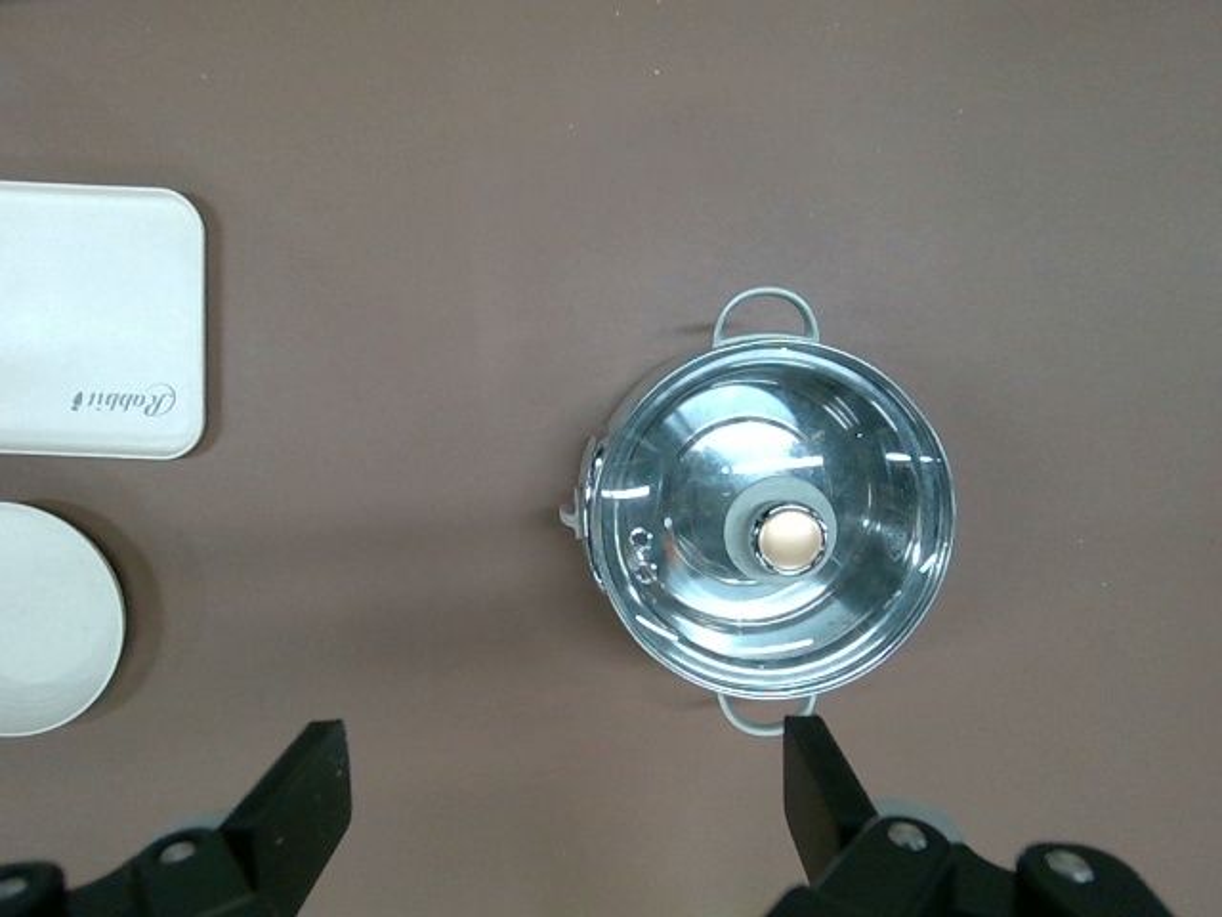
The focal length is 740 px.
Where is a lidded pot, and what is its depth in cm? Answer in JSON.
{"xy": [774, 537], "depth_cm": 43.9}
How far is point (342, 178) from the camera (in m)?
0.603
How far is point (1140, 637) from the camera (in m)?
0.633
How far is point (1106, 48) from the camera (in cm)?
59.2
